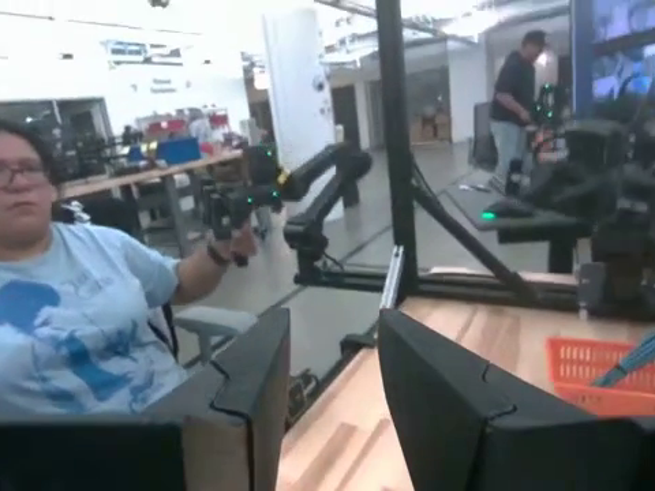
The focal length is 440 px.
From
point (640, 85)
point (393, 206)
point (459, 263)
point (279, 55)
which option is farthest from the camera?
point (279, 55)

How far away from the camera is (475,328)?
77.9 cm

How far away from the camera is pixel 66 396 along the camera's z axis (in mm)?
665

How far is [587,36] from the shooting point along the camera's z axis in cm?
134.1

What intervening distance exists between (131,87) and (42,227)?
475.9 centimetres

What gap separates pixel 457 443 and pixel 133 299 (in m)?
0.82

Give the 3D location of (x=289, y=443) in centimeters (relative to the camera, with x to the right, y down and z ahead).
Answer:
(-4.7, 24.5, 54.1)

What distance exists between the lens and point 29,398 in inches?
24.82

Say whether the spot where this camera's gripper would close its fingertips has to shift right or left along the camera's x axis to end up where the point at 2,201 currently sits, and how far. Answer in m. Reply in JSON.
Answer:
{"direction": "left", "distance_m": 0.502}

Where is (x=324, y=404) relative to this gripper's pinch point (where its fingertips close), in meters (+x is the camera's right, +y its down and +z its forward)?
(-0.008, 0.200, 0.501)

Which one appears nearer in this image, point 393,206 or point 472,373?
point 472,373

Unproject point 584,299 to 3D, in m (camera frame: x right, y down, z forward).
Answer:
(0.433, 0.091, 0.779)

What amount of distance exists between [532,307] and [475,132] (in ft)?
12.94

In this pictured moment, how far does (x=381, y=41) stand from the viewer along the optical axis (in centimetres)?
81.2

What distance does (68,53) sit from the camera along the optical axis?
14.716 feet

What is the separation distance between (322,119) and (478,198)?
10.705 ft

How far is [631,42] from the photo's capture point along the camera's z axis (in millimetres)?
1207

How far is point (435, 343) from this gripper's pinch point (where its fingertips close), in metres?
0.03

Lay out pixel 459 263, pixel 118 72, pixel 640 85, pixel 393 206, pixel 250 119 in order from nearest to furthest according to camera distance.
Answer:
1. pixel 393 206
2. pixel 459 263
3. pixel 640 85
4. pixel 118 72
5. pixel 250 119

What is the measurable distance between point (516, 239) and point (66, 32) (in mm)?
5149

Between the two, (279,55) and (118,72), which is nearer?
(279,55)

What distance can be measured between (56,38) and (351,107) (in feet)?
10.42

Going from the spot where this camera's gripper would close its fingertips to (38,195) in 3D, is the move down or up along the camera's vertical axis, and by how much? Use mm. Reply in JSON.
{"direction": "up", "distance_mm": 99}

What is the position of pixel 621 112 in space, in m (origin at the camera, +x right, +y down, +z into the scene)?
(0.377, -0.172, 0.598)

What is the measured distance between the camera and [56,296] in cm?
70.0

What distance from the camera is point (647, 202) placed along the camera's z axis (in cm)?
55.3

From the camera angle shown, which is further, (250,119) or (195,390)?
(250,119)
